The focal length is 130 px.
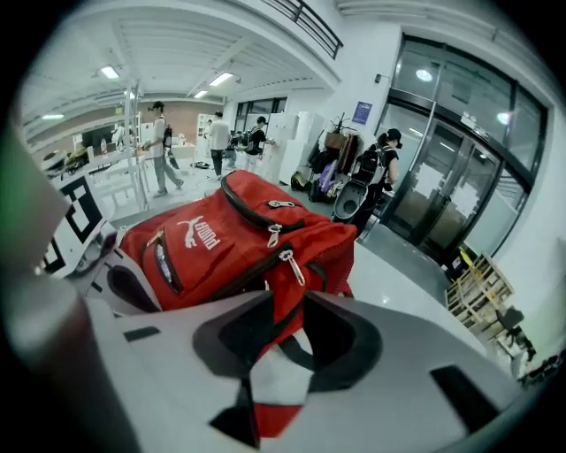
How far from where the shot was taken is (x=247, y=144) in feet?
8.318

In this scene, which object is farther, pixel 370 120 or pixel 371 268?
pixel 370 120

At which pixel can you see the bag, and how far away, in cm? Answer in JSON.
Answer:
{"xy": [220, 249], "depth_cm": 17.1}

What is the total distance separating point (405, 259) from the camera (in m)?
1.706

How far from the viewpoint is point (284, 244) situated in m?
0.168

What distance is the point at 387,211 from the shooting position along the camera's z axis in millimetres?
2382

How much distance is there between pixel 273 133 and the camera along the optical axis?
113.95 inches

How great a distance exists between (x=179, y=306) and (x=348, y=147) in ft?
8.814

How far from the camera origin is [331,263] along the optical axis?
204 millimetres

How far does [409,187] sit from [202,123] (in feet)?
23.918

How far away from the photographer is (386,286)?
0.981 ft

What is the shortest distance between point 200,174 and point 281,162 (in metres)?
2.247

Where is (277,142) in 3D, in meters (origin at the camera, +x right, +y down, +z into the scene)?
(-0.251, -2.008, 2.907)

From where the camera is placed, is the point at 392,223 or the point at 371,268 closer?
the point at 371,268

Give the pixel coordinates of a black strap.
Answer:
[295,350]

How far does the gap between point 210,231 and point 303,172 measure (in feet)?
9.658

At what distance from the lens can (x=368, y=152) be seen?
115.6 centimetres

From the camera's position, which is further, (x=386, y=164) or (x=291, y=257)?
(x=386, y=164)

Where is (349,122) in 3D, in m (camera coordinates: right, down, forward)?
(1.217, -2.015, 2.094)
